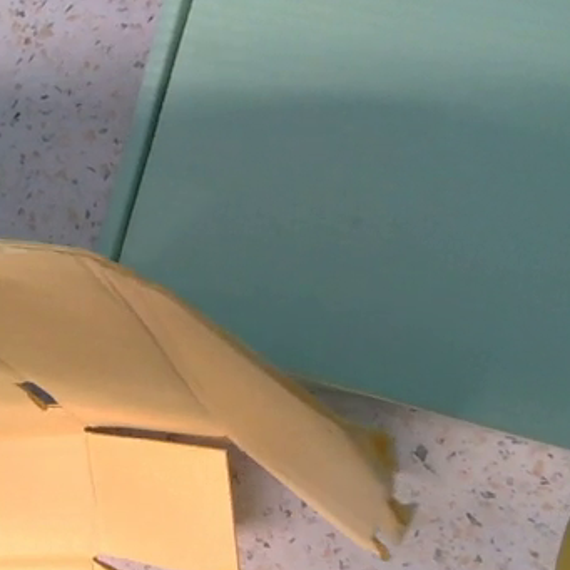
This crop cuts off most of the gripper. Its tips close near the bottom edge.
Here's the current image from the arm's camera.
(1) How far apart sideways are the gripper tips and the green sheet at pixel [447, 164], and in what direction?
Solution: 4.6 centimeters right
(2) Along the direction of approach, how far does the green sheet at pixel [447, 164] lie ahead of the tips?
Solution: 6.9 centimeters
